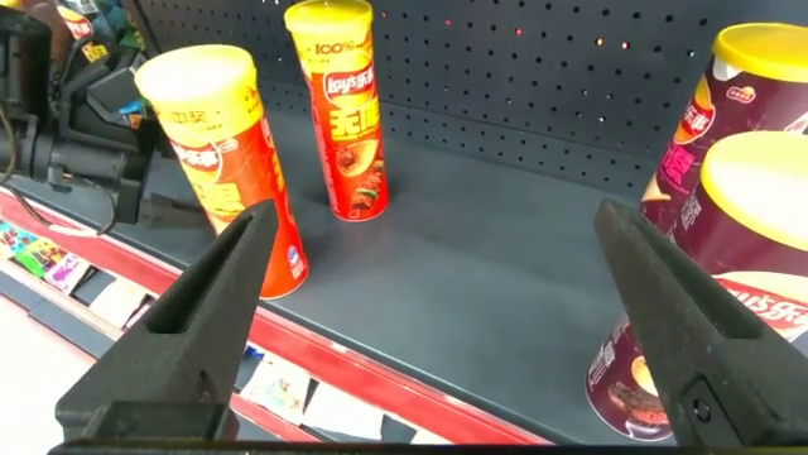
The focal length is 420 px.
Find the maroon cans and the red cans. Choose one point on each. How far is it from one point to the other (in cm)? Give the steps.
Maroon cans: at (745, 264), depth ≈ 16.1 cm
Red cans: at (229, 177), depth ≈ 27.5 cm
Gap in the image plane ≈ 25.3 cm
Depth gap = 27.5 − 16.1 = 11.4 cm
Distance = √(gap in the image plane² + depth gap²) = √(25.3² + 11.4²) = 27.7 cm
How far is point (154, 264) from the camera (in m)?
0.431
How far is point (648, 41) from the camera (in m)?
0.367
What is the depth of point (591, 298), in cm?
37.1
